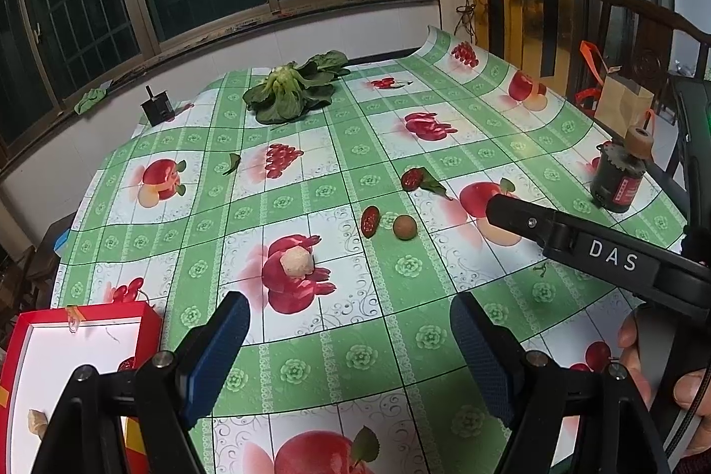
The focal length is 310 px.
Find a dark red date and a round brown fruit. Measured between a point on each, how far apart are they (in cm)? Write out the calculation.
Dark red date: pixel (370, 221), depth ≈ 28.3 cm
Round brown fruit: pixel (405, 226), depth ≈ 26.6 cm
Difference across the image ≈ 3.0 cm
Depth difference = 28.3 - 26.6 = 1.7 cm
Straight-line distance = √(difference across the image² + depth difference²) = √(3.0² + 1.7²) = 3.4 cm
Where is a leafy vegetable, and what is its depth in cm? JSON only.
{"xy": [295, 93], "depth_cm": 50.0}
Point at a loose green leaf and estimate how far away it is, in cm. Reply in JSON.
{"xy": [433, 185], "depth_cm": 32.0}
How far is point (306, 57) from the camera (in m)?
1.26
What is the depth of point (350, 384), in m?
0.19
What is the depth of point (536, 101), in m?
0.40
